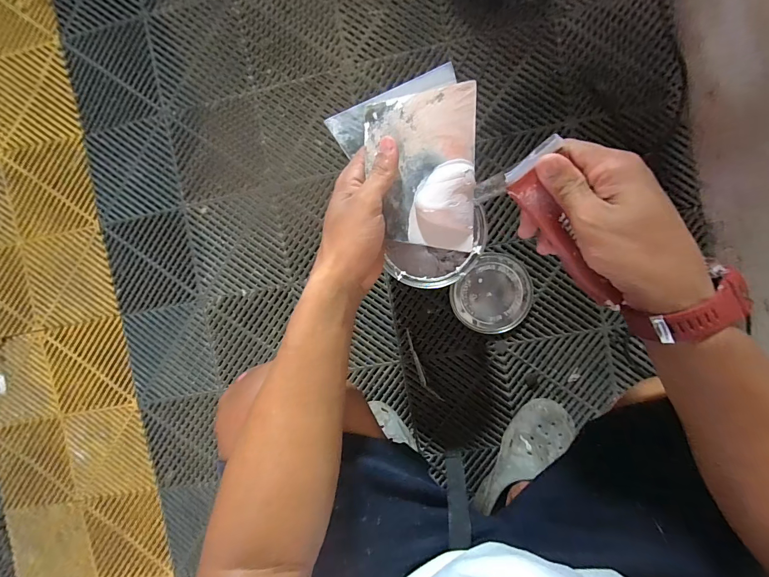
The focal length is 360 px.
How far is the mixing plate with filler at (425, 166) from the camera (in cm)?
31.9
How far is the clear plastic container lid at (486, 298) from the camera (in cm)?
70.1
